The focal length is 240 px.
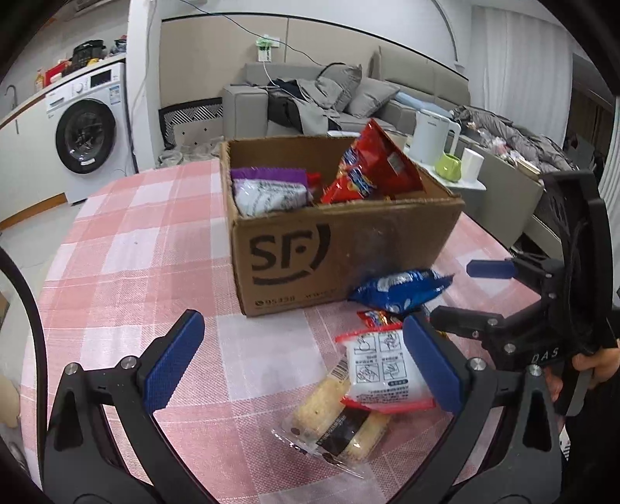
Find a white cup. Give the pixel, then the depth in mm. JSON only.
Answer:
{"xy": [472, 163], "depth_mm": 951}

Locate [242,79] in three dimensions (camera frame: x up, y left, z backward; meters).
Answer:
(1.650, 0.611, -1.919)

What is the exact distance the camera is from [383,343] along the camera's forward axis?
0.560 feet

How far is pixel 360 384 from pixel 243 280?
12.4 cm

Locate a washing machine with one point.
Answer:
(92,131)

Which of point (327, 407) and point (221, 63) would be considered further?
point (221, 63)

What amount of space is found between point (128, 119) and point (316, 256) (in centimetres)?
202.3

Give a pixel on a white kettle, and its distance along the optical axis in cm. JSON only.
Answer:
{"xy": [430, 135], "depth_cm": 98.2}

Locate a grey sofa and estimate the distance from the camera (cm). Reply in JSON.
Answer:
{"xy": [245, 111], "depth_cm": 139.3}

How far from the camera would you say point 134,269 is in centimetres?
26.6

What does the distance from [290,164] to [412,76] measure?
3.307m

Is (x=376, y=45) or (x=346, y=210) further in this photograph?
(x=376, y=45)

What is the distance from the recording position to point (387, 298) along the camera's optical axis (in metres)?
0.205

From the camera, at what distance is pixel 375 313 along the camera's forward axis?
22.1 centimetres

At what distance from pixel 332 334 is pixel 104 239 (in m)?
0.390

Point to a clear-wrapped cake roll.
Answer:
(341, 426)

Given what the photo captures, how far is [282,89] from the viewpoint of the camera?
1.603 meters

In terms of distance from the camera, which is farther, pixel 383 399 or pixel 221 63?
pixel 221 63

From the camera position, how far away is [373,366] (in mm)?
156

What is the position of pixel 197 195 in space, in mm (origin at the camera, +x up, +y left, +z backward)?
(92, 201, -418)

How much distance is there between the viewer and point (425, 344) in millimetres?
83

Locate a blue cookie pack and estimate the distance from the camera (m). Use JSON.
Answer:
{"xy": [403, 291], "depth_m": 0.196}

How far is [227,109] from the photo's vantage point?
164.1 centimetres
